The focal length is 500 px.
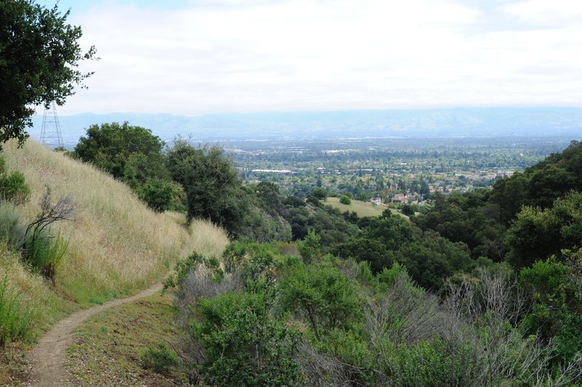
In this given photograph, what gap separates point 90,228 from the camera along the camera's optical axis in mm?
13492

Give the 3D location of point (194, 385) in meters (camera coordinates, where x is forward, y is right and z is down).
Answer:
(6.84, -1.32, 2.63)

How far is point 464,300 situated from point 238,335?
15.6 feet

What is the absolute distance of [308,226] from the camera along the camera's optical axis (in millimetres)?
52688

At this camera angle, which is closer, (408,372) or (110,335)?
(408,372)

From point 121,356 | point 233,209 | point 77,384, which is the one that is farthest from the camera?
point 233,209

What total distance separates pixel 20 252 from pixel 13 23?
4.15 m

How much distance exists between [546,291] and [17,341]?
36.3 ft

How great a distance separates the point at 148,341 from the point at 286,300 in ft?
7.90

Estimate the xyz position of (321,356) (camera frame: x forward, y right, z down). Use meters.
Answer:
(5.67, 0.35, 1.84)

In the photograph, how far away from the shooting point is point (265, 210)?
50.4m

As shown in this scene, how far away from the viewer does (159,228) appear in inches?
691

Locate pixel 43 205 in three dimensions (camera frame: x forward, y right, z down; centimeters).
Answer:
(952, -471, 23)

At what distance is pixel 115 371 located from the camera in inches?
261

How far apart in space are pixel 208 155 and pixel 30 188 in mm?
11853

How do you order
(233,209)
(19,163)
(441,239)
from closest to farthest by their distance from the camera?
(19,163), (233,209), (441,239)

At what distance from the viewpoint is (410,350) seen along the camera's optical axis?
5762 millimetres

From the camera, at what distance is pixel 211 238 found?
64.0 feet

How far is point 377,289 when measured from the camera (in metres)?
13.6

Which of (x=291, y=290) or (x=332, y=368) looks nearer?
(x=332, y=368)

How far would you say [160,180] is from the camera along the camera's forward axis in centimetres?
2500

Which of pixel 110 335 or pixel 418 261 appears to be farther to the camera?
pixel 418 261

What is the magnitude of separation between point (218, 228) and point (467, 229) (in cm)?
2338
